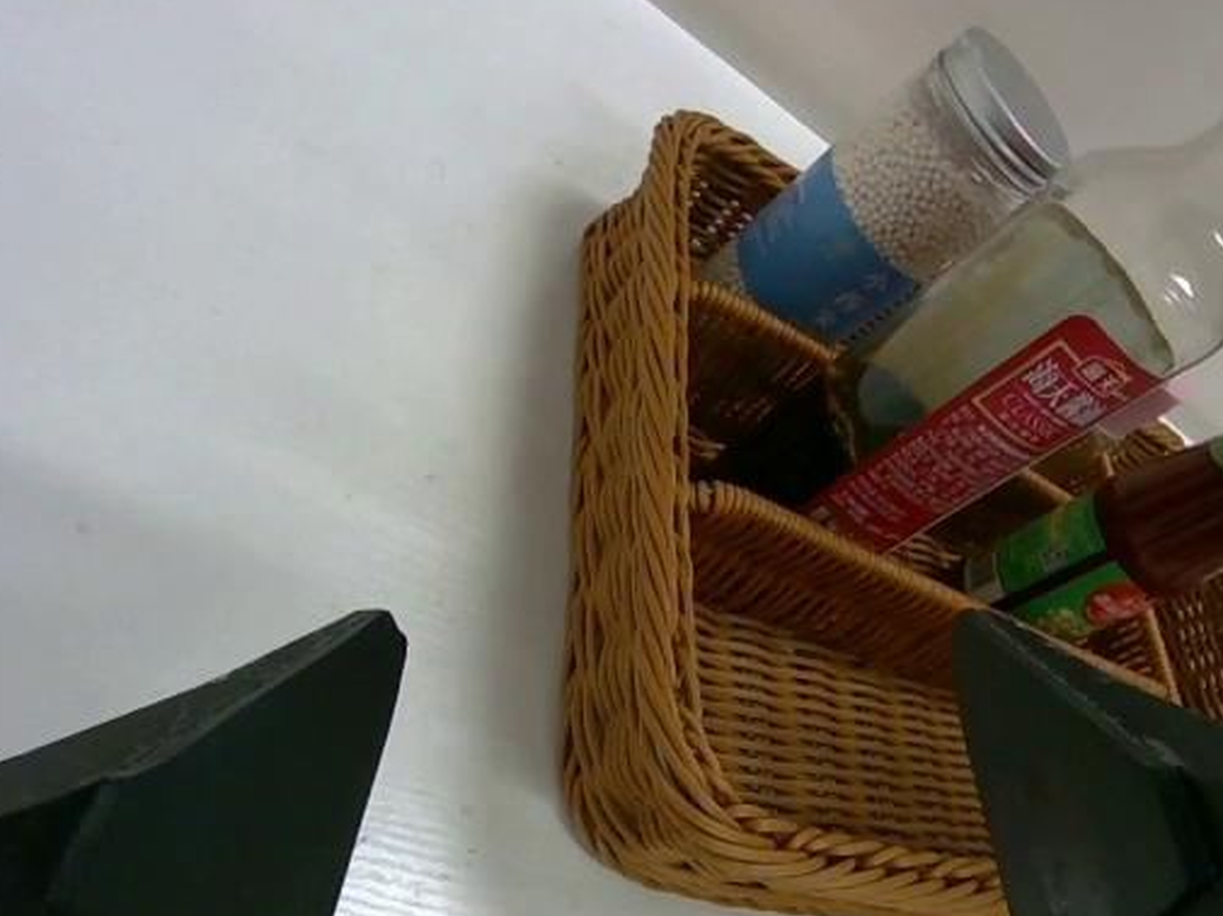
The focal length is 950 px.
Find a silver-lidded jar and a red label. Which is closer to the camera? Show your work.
Silver-lidded jar: at (965, 144), depth ≈ 29.7 cm
Red label: at (1071, 374), depth ≈ 24.9 cm
Compare the depths: 24.9 < 29.7
Answer: red label
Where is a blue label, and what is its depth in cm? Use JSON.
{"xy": [812, 270], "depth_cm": 33.7}
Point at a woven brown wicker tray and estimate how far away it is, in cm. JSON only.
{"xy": [764, 754], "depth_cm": 31.0}
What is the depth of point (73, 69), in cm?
27.7
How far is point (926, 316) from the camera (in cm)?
28.1
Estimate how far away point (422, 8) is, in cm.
39.5
